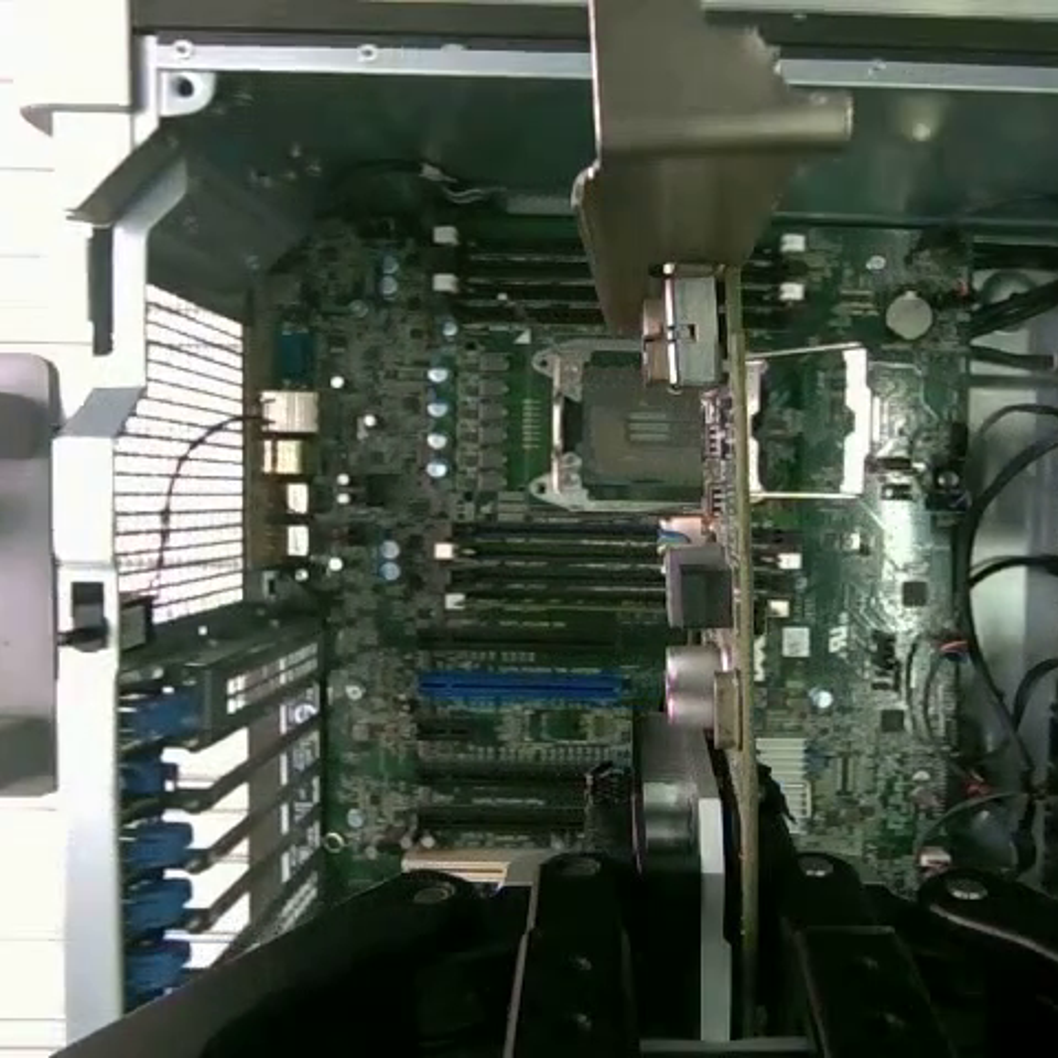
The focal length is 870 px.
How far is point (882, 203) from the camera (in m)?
0.357
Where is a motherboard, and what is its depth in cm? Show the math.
Position in the image: (503, 490)
Opposite edges: (291, 549), (946, 544)
Size in pixels = sqrt((946 - 291)^2 + (549 - 544)^2) = 655 px
Physical size ≈ 28.9 cm
Distance = focal length * physical size / size in pixels = 870 * 28.9 / 655 = 38.4 cm
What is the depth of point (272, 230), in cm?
31.6
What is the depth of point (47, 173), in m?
0.397
